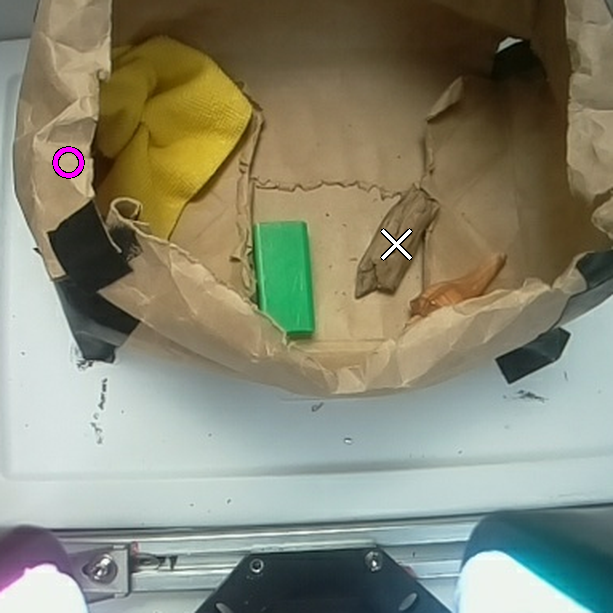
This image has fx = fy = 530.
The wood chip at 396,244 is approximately 2.3cm in width.
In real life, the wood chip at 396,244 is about 6.3cm long.
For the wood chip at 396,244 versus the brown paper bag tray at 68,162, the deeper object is the wood chip.
